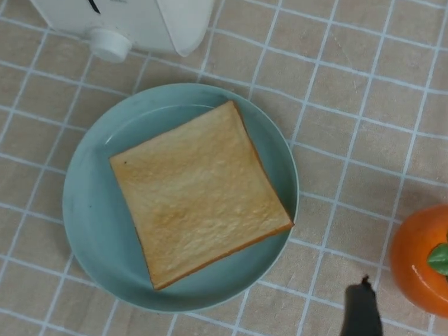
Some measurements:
closer one? the plate / the shiny orange persimmon
Reply in plain English.
Answer:
The shiny orange persimmon, I think.
How wide must the gripper open to fit around the toasted bread? Reply in plain English.
Answer:
That'd be about 104 mm.
Distance of the toasted bread @ x=203, y=203 relative to the shiny orange persimmon @ x=422, y=233? Reply in plain English.
Answer:
Roughly 160 mm in a straight line.
